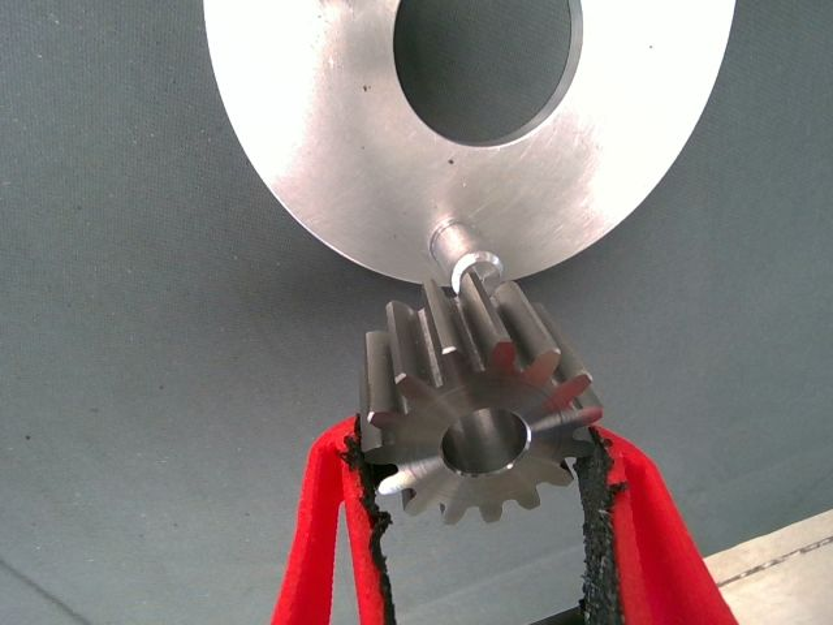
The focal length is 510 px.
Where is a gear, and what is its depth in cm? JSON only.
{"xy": [478, 400], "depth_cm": 8.1}
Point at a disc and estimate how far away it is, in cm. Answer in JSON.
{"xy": [331, 133], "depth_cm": 12.9}
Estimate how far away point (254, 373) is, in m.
0.169
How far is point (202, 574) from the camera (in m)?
0.212
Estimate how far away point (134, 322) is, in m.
0.152
